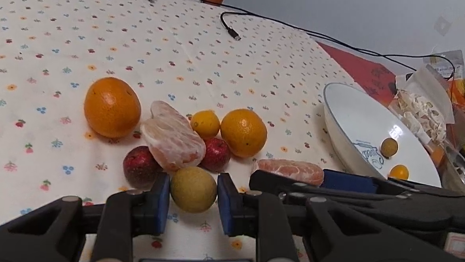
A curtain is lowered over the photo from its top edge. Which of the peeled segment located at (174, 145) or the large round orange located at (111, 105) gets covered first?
the large round orange

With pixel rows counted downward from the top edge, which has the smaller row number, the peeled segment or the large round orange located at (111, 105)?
the large round orange

